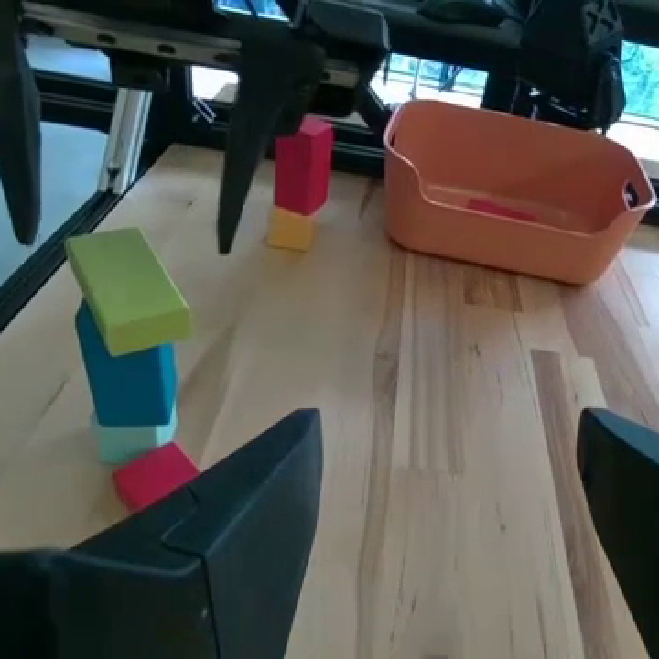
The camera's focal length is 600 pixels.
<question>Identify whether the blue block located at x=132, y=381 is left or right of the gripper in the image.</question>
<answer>Should be left.</answer>
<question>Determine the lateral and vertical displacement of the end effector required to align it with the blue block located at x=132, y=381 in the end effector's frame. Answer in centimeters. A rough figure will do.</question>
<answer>Move the gripper 12 centimeters to the left and 5 centimeters down.</answer>
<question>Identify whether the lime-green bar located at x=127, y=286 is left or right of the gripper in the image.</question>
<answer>Should be left.</answer>
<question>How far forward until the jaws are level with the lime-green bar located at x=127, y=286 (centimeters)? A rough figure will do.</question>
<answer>Still 12 centimeters.</answer>
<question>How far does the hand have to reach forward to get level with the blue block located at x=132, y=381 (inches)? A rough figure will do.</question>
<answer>I'd say 5 inches.</answer>
